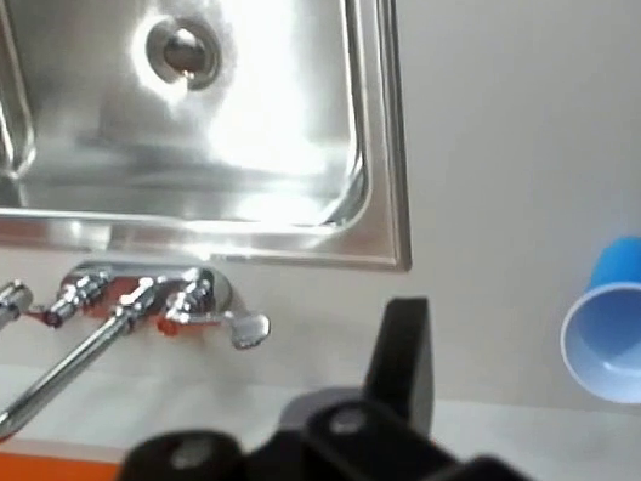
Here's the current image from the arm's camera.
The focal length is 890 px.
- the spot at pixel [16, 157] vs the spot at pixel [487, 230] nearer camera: spot at pixel [487, 230]
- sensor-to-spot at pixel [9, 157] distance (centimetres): 92
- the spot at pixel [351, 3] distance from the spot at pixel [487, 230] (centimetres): 21
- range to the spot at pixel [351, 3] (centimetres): 68
